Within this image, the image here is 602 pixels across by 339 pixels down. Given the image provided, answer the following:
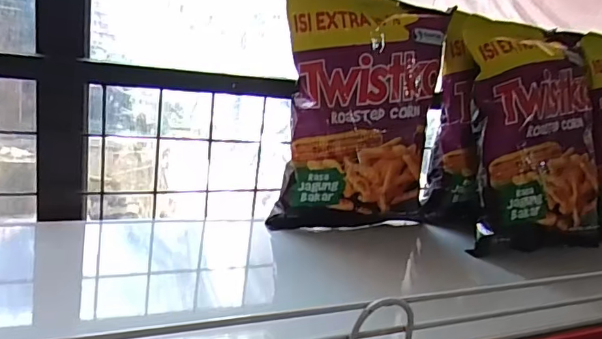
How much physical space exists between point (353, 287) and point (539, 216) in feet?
0.636

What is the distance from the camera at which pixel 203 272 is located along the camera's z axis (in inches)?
21.27

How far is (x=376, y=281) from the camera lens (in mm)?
530

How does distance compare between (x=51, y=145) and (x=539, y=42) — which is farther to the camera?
(x=539, y=42)

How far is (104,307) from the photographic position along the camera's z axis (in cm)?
50.4

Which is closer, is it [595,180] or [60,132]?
[60,132]

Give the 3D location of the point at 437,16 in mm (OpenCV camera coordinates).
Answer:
(136, -151, 490)

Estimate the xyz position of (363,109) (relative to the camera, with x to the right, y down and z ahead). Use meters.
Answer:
(0.059, -0.056, 0.470)

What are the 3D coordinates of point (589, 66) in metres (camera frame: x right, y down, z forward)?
(0.316, -0.113, 0.539)

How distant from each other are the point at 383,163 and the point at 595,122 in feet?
0.805

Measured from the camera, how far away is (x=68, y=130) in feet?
1.480

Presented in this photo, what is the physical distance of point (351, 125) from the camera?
0.467 m

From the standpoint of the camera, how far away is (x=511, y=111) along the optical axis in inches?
18.18

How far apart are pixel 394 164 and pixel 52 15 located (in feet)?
1.078

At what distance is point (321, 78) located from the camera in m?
0.455

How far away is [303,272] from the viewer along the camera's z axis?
1.661 ft

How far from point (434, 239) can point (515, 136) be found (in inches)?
5.38

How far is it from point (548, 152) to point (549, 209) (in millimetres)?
56

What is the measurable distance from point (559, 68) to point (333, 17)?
239 mm

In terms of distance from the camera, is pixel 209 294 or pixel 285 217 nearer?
pixel 285 217

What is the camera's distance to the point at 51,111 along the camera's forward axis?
0.441 meters
